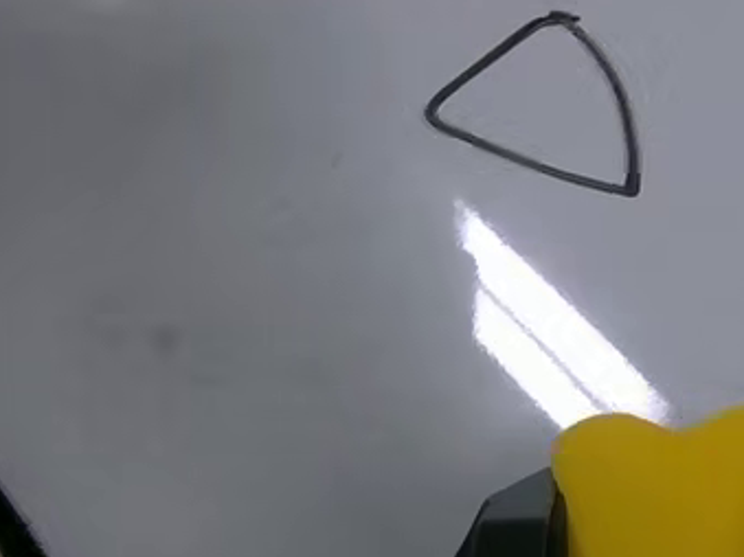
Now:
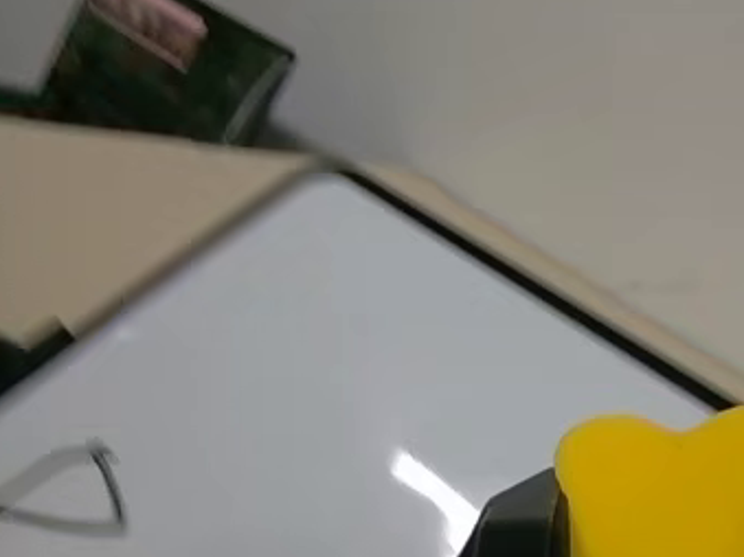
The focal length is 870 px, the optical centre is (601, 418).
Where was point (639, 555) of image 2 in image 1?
moved
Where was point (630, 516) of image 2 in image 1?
moved
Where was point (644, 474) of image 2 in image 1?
moved
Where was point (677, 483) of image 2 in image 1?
moved
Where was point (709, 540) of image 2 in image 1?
moved
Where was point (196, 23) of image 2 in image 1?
out of view
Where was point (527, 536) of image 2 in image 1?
on the gripper
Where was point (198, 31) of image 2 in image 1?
out of view
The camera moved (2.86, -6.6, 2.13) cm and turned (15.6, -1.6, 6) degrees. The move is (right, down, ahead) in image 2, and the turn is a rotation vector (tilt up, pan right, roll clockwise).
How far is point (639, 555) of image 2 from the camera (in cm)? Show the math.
In image 1: it moved, so can't triangulate
Depth ≈ 9.1 cm
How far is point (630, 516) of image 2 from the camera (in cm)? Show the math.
In image 1: it moved, so can't triangulate
Depth ≈ 9.3 cm
